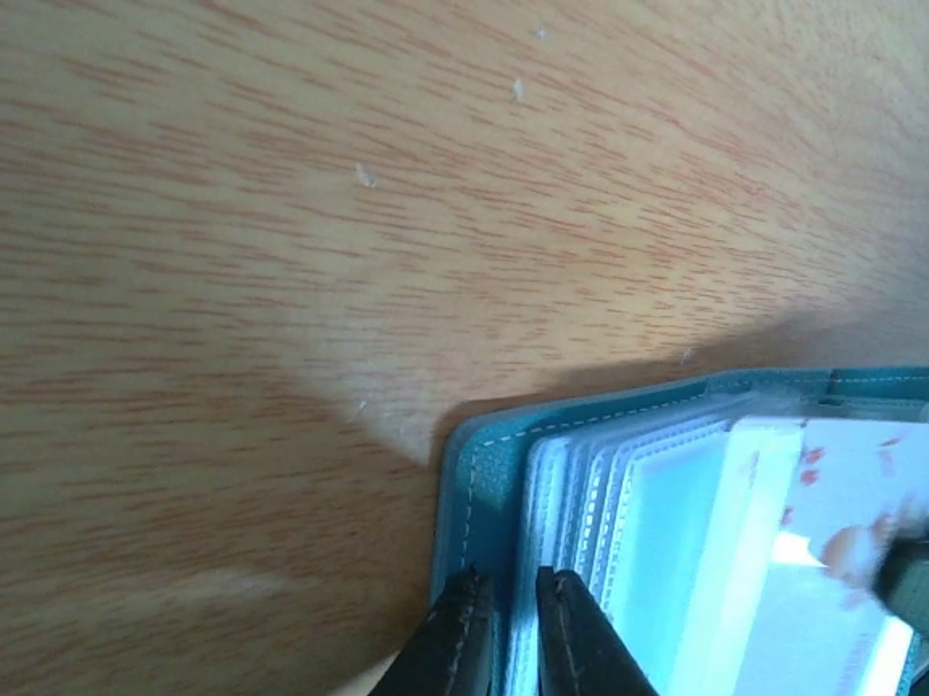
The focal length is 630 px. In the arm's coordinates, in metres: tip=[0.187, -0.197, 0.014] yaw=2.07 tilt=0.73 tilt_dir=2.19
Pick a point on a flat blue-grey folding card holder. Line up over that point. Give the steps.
Flat blue-grey folding card holder: at (481, 468)
Spot straight below the gripper: (515, 605)
Offset right in the image ≈ -0.002 m
Offset up in the image ≈ 0.023 m
Image right, in the arm's axes = (cos(yaw), sin(yaw)) = (cos(2.07), sin(2.07)) = (-0.479, 0.878)
Image up, in the arm's axes = (-sin(yaw), cos(yaw)) = (-0.878, -0.479)
Move = offset right × image right + offset up × image up = -0.002 × (-0.479, 0.878) + 0.023 × (-0.878, -0.479) = (-0.019, -0.013) m
New position = tip + move = (0.187, -0.197) + (-0.019, -0.013) = (0.168, -0.210) m
Distance to move = √((-0.019)² + (-0.013)²) = 0.023 m
Already lined up (within 0.02 m)? 0.023 ≥ 0.02, so no
